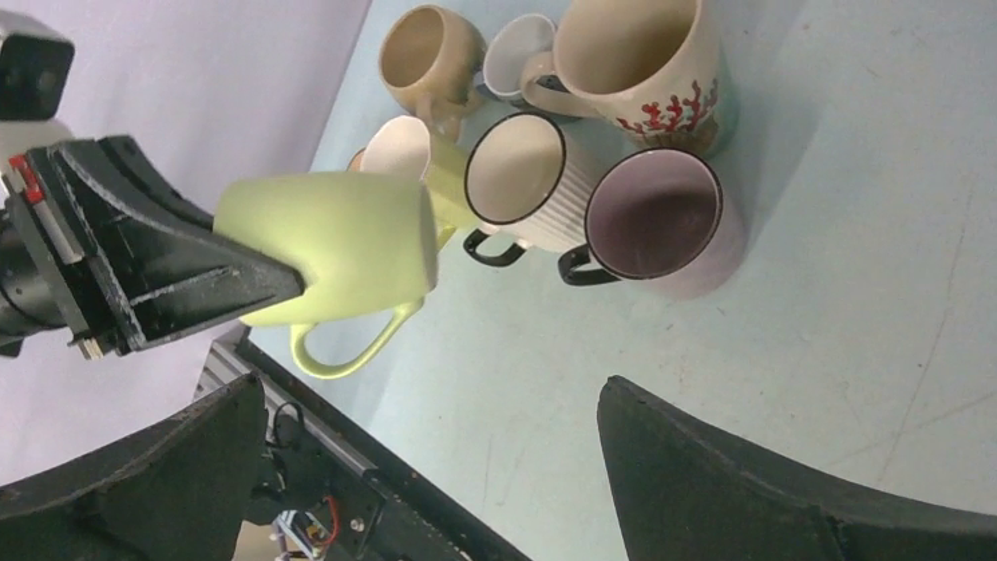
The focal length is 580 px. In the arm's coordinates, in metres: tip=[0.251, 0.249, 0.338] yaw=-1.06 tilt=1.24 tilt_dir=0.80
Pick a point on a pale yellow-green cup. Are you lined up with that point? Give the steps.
Pale yellow-green cup: pixel (343, 224)
Spot straight below the gripper: (740, 435)
Error right in the image ≈ -0.103 m
Error up in the image ≈ 0.094 m
Image right, in the arm's axes = (cos(yaw), sin(yaw)) = (cos(-1.06), sin(-1.06)) = (0.489, -0.872)
Image up, in the arm's axes = (-sin(yaw), cos(yaw)) = (0.872, 0.489)
Move = error right · image right + error up · image up = -0.103 · (0.489, -0.872) + 0.094 · (0.872, 0.489) = (0.032, 0.136) m
New position = tip + move = (0.251, 0.249) + (0.032, 0.136) = (0.283, 0.385) m
Distance to move = √(0.032² + 0.136²) = 0.140 m
Lined up (within 0.02 m)? 0.140 ≥ 0.02, so no
